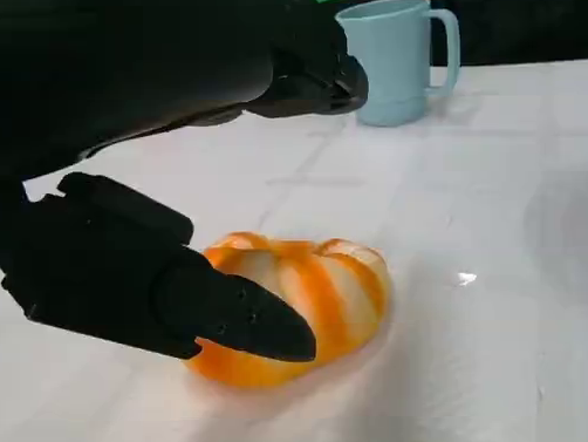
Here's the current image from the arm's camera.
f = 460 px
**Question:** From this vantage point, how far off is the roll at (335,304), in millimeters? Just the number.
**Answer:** 200

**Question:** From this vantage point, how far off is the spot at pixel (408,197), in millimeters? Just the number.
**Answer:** 319

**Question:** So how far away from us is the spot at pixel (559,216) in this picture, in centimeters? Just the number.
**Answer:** 27.0

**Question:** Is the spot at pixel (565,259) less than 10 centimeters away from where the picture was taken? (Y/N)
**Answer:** N.

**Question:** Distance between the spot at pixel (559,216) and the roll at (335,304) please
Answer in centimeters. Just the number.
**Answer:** 15.8

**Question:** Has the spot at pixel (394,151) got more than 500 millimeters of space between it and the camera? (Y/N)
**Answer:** N.

